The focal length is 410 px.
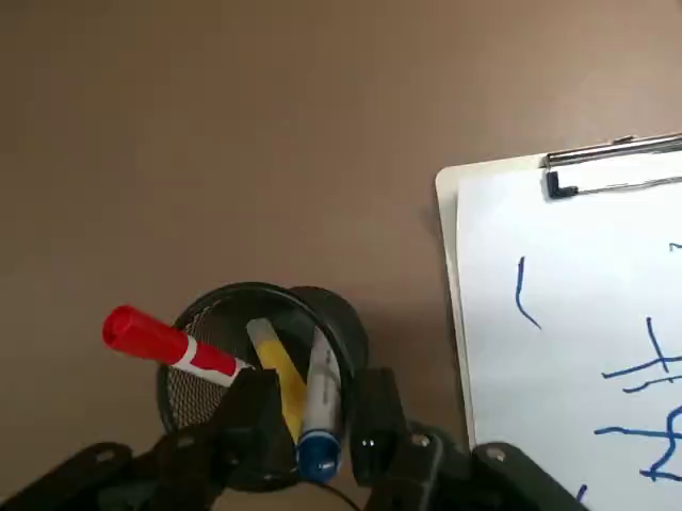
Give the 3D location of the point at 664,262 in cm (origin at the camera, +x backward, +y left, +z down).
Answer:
(-23.6, -18.5, 0.1)

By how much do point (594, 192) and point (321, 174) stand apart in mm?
168

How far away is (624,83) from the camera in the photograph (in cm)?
24.6

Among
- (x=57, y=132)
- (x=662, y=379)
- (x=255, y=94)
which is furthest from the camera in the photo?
(x=57, y=132)

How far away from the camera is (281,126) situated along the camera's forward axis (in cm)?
28.2

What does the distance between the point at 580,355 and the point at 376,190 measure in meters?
0.159

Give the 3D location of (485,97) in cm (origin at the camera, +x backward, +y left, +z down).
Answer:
(-26.0, -9.0, -10.3)

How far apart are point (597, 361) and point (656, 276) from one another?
0.197 ft

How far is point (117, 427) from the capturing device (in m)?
0.293

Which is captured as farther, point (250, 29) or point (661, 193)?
point (250, 29)

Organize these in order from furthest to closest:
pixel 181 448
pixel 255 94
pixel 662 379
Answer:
pixel 255 94, pixel 662 379, pixel 181 448

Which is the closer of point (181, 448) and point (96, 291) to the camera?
point (181, 448)

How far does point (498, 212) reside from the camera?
0.824 ft

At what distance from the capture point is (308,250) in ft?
0.902

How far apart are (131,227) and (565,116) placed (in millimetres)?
301

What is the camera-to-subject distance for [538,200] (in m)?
0.248

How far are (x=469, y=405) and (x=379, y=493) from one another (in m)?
0.190

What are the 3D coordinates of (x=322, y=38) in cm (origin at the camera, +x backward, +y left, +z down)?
(-28.0, 1.5, -15.1)

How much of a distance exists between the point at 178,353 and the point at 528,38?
272 mm

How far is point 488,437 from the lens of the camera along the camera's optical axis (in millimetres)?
249

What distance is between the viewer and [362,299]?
0.268 metres

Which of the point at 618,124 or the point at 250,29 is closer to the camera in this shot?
the point at 618,124

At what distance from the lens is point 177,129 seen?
11.62 inches
